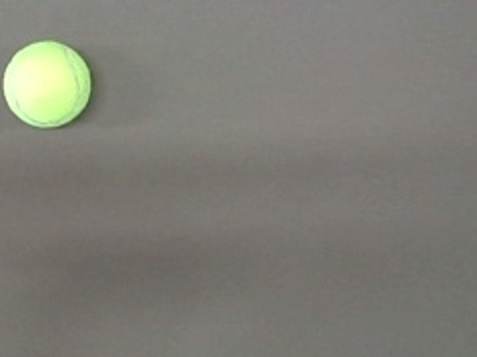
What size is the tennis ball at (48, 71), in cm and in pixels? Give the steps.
Actual size ≈ 6.6 cm
Opposite edges: (48, 41), (48, 127)
Size in the image = 127 − 41 = 86 px
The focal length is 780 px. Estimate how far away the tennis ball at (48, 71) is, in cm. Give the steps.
Depth = focal length × actual size ÷ size in the image = 780 × 6.6 ÷ 86 = 59.9 cm
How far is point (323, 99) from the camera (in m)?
0.631
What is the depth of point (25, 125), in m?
0.638
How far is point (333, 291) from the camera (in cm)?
66.4
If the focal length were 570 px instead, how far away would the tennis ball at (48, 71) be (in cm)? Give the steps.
Depth = focal length × actual size ÷ size in the image = 570 × 6.6 ÷ 86 = 43.7 cm
